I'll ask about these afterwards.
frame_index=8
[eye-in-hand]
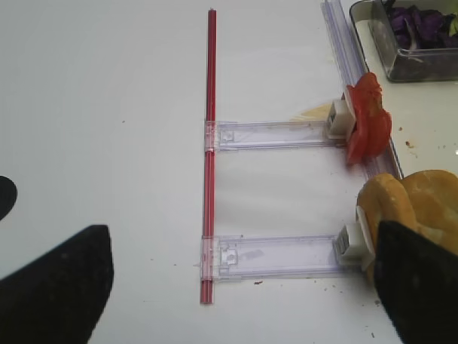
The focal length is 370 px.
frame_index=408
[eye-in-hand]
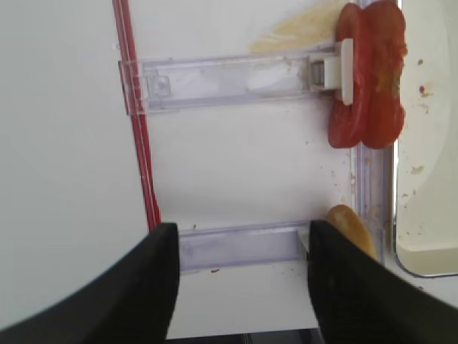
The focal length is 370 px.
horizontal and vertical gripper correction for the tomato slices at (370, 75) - right by 8 cm, up by 4 cm
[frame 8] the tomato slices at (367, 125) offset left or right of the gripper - right by 12 cm
